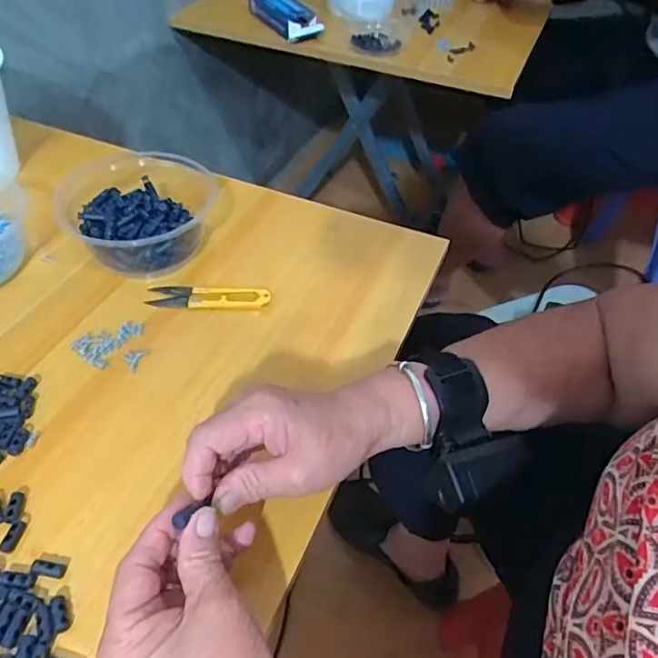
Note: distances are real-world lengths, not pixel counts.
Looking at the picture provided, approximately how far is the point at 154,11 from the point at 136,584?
837 mm

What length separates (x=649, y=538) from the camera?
222mm

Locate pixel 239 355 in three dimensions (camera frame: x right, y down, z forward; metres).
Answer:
(-0.070, 0.021, 0.430)

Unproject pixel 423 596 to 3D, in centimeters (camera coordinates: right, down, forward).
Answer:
(12.5, 35.5, 73.1)

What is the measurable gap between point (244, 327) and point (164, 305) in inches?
2.89

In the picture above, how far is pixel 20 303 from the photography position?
45.2 cm

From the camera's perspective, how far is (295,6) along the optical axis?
29.45 inches

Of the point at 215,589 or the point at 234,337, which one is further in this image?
the point at 234,337

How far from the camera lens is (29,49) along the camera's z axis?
2.209 feet

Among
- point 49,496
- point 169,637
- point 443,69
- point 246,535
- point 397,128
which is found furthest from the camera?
point 397,128

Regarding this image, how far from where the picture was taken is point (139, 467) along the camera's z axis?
36.7cm

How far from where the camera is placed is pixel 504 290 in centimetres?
106.1

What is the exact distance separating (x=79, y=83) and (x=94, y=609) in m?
0.702

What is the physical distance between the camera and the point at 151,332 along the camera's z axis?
0.434 m

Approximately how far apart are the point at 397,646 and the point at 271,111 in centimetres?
95.6

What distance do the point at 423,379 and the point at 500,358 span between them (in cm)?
5.6

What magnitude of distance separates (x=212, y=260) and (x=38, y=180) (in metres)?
0.224

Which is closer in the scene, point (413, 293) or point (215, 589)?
point (215, 589)

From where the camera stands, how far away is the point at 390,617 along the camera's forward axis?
2.468 feet

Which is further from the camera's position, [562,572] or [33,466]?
[33,466]

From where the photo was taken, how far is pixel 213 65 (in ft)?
3.119

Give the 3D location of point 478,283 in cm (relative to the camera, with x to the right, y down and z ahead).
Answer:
(28.1, -8.6, 103.4)

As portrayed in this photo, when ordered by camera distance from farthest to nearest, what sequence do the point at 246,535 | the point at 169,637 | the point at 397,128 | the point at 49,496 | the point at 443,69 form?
1. the point at 397,128
2. the point at 443,69
3. the point at 49,496
4. the point at 246,535
5. the point at 169,637
